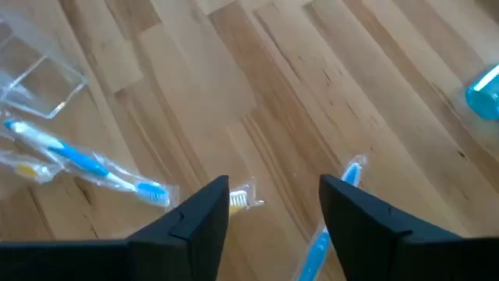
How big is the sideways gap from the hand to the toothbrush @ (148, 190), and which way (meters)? 0.101 meters left or so.
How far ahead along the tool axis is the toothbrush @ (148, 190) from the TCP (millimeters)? Around 89 millimeters to go.
